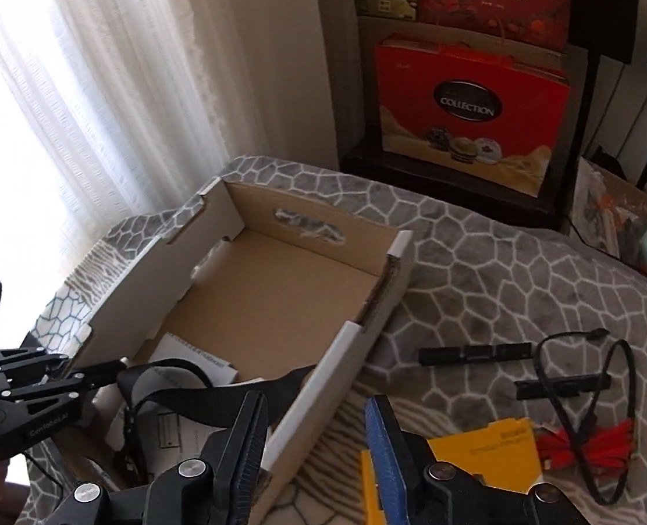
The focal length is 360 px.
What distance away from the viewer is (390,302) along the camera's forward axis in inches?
9.57

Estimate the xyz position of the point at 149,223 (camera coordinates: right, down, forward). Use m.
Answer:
(-0.250, -0.062, 0.474)

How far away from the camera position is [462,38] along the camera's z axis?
0.504 m

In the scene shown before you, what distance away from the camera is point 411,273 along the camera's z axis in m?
0.289

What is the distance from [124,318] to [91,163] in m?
0.304

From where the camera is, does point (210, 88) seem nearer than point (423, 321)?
No

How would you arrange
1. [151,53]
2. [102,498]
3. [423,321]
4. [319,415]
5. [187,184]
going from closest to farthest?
1. [102,498]
2. [319,415]
3. [423,321]
4. [151,53]
5. [187,184]

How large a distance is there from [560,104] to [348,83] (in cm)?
40.5

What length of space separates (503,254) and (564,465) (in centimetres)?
18.4

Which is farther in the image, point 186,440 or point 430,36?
point 430,36

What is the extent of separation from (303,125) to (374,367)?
44.9 centimetres

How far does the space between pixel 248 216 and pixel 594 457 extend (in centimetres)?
34.6

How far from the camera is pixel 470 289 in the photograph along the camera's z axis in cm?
27.2

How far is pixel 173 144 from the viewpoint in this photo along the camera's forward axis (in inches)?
18.12

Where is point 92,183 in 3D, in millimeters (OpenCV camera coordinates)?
(-338, -128, 442)

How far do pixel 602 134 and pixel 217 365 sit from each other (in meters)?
1.032

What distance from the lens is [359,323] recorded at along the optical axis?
0.688ft

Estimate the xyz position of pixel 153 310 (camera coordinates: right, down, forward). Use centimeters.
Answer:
(-14.6, 3.8, 28.2)

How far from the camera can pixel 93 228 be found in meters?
0.487

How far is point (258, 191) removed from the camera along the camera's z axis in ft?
0.972

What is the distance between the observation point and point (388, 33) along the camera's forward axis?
57.3cm

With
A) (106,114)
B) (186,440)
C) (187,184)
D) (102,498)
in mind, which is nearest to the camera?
(102,498)

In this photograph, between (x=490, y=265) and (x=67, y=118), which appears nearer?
(x=490, y=265)
